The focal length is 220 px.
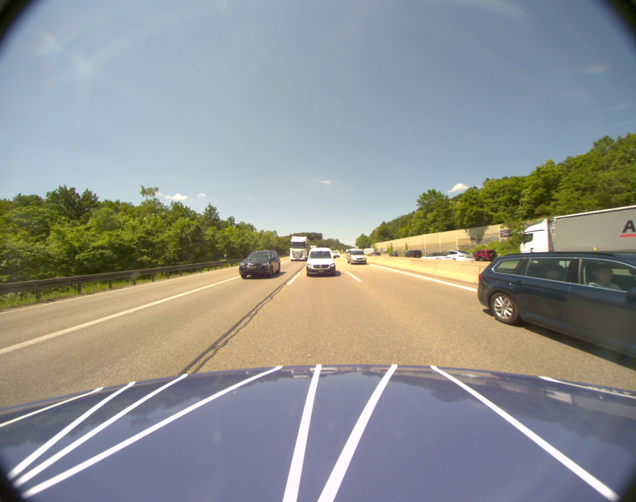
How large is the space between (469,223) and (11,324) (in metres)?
58.7

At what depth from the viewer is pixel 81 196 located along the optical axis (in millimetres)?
40534

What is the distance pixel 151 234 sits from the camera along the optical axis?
19.0 meters

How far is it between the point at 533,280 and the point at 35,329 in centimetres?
1085

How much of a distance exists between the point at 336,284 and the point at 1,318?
10.9m

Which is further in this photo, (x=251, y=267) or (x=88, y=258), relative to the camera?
(x=88, y=258)

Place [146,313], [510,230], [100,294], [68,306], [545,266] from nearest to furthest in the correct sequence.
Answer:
[545,266], [146,313], [68,306], [100,294], [510,230]

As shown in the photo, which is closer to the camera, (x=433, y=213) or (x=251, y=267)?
(x=251, y=267)

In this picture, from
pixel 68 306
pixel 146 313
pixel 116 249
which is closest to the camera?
pixel 146 313

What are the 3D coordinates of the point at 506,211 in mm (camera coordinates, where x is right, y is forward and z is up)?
(35201, 42024, 7821)

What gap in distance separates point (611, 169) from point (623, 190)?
4.29 metres

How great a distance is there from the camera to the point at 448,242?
52500 millimetres

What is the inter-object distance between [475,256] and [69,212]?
191 feet

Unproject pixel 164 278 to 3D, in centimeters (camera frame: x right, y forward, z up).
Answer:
(-1018, 1468, -167)

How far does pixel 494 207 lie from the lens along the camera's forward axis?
156ft

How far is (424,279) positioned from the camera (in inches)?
480

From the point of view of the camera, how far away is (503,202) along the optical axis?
45512 millimetres

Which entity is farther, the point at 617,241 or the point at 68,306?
the point at 617,241

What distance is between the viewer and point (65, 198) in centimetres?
3648

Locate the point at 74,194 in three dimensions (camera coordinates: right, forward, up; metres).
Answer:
(-41.11, 37.59, 9.90)

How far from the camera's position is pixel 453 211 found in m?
54.3

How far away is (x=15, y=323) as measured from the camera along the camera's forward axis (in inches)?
226

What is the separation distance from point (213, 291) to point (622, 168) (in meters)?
49.0
